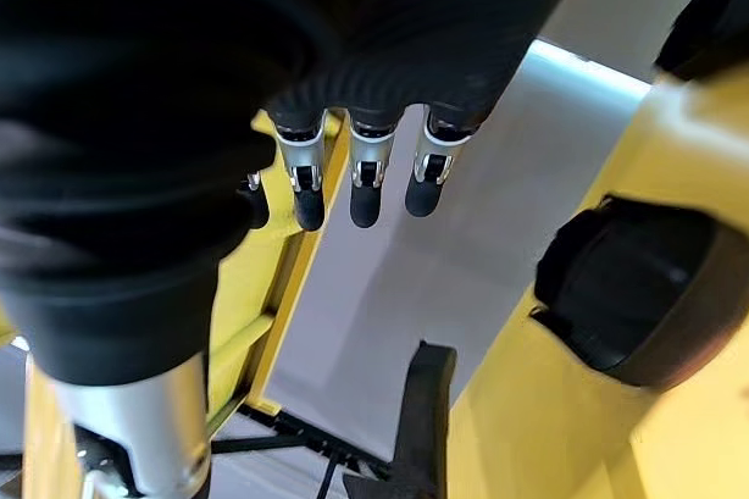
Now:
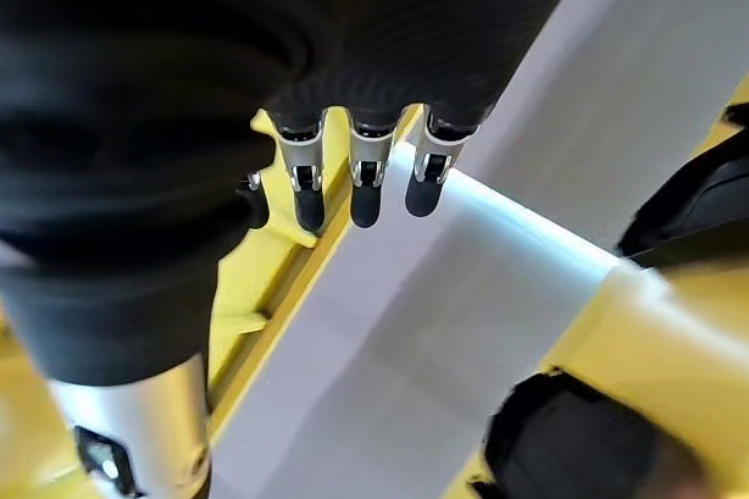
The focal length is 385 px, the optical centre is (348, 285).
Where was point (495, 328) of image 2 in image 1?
[527, 186]
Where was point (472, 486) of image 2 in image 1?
[531, 316]
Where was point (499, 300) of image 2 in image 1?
[528, 155]
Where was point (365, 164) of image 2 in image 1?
on the gripper
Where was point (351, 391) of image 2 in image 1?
[393, 276]
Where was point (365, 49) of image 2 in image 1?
on the gripper
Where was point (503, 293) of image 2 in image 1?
[531, 147]
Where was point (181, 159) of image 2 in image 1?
on the gripper
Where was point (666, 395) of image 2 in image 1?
[717, 194]
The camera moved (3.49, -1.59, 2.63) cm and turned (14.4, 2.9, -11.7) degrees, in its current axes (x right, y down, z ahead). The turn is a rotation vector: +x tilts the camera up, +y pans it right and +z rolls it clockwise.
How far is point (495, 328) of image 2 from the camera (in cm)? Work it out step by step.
In image 1: (527, 186)
Lens distortion: small
Without the rotation = (527, 186) rotated by (-14.4, -2.9, 11.7) degrees = (506, 320)
Shift in x = 506 − 495 = 11 px
Pixels from centre = 506 − 348 = 158 px
Depth = (focal length × move right − pixels from centre × move ahead) ÷ shift = (385 × 3.49 − 158 × 2.63) ÷ 11 = (1343.65 − 415.54) ÷ 11 = 928.11 ÷ 11 = 84.4 cm
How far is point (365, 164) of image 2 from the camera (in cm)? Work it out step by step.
In image 1: it moves with the camera, so can't triangulate
Depth by eye ≈ 16.2 cm
